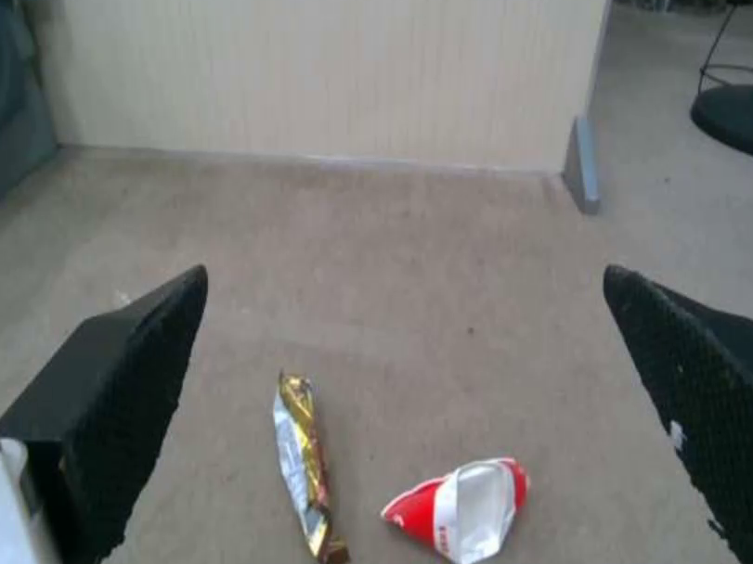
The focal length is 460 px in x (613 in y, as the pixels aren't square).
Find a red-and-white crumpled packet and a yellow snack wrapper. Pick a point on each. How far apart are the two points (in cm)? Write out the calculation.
Red-and-white crumpled packet: pixel (464, 507), depth ≈ 46.0 cm
Yellow snack wrapper: pixel (307, 467), depth ≈ 49.2 cm
Gap across the image ≈ 16.4 cm
Depth gap = 49.2 - 46.0 = 3.2 cm
Total distance = √(gap across the image² + depth gap²) = √(16.4² + 3.2²) = 16.7 cm
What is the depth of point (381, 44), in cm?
97.2
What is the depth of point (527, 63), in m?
0.96
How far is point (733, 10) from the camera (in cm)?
247.2
